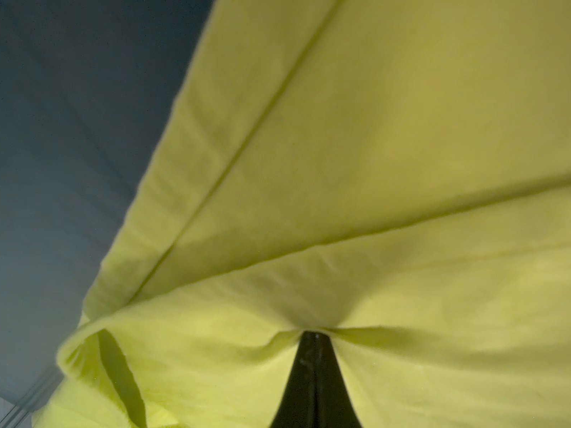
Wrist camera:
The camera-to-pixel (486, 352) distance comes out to 7.7 cm.
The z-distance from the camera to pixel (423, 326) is 8.2 cm.
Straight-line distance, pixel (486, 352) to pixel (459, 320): 1.7 cm.
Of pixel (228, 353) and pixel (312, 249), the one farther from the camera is pixel (228, 353).
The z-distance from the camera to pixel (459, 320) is 7.5 cm.
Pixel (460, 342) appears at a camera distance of 7.9 cm.
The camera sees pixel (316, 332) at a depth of 9.4 cm.
